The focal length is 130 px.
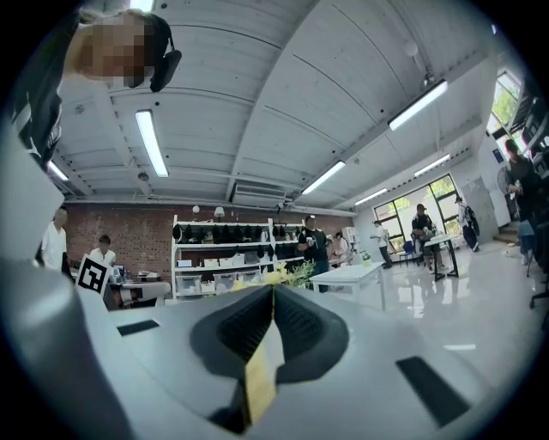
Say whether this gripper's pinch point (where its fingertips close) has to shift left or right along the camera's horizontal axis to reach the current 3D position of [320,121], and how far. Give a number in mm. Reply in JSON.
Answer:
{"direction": "right", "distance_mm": 689}

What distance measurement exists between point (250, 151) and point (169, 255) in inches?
108.50

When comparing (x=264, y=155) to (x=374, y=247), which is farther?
(x=374, y=247)

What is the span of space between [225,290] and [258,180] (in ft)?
7.812

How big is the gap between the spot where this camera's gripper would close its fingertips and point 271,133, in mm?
2292

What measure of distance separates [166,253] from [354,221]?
6588mm

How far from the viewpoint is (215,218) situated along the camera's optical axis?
2.665 metres

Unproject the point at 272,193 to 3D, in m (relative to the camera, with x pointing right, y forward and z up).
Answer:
(-0.119, 3.224, 0.697)

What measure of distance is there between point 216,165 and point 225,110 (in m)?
1.196

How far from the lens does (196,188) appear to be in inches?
114.22

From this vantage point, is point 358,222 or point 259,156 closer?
point 259,156

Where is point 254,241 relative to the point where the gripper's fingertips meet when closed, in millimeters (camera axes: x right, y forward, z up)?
(-501, 2724, -412)

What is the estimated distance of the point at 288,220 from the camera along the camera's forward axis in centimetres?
400.8

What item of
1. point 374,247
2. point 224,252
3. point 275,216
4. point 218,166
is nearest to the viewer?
point 218,166

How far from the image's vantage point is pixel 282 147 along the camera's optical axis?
85.43 inches

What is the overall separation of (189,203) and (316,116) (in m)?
3.214

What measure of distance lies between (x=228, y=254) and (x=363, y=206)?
17.606 feet

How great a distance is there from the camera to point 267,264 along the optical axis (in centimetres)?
266.1

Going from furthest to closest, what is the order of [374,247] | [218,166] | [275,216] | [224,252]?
[374,247], [275,216], [224,252], [218,166]

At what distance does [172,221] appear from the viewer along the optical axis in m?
2.529

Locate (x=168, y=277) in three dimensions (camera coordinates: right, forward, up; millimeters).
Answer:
(-2286, 2109, -1179)

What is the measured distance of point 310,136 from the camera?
1961mm

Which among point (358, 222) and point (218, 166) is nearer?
point (218, 166)

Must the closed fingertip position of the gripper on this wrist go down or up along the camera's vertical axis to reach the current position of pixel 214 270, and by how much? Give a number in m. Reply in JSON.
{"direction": "down", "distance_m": 0.914}

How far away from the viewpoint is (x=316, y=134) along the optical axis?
192.4 cm

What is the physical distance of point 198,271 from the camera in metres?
2.160

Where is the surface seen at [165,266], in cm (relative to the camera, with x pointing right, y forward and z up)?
(-237.2, 215.9, -97.5)
